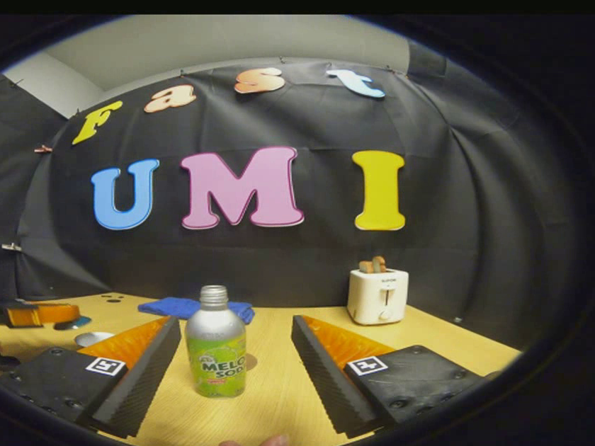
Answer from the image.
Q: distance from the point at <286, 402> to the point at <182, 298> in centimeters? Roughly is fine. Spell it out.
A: Fifty-six centimetres
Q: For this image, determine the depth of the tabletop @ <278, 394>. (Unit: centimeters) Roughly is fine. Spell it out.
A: Twenty centimetres
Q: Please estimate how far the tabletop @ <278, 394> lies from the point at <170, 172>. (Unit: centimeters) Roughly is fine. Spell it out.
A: Seventy-two centimetres
